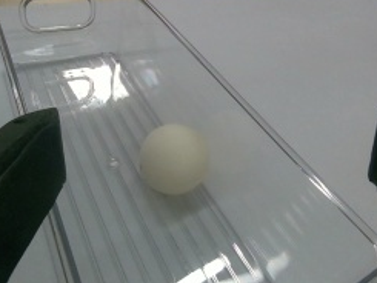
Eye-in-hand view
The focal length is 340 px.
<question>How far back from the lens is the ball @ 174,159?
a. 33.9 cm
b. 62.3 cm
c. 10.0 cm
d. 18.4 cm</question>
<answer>d</answer>
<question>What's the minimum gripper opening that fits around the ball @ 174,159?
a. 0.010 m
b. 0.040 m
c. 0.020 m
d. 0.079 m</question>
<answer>b</answer>
